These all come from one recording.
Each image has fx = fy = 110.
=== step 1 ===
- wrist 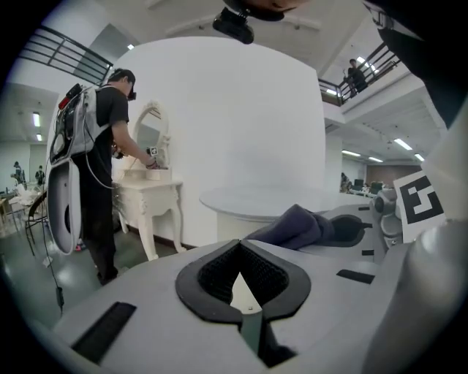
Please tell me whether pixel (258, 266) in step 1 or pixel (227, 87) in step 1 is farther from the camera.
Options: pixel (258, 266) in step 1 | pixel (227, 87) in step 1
pixel (227, 87) in step 1
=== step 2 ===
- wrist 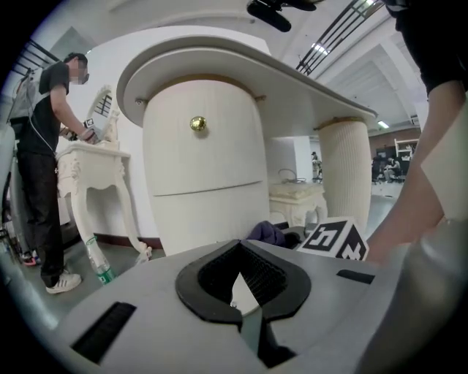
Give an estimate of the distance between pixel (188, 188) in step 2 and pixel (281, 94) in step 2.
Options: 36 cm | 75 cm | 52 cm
36 cm
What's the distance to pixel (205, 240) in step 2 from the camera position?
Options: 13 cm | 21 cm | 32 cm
21 cm
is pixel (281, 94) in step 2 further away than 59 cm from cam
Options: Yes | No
No
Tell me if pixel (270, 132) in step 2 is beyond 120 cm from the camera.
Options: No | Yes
No
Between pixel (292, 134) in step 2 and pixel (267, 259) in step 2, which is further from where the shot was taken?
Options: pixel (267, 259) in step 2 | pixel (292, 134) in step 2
pixel (292, 134) in step 2
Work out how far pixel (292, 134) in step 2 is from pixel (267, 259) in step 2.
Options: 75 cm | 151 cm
75 cm
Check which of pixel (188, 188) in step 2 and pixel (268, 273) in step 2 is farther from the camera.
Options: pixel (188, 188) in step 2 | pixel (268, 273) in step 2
pixel (188, 188) in step 2
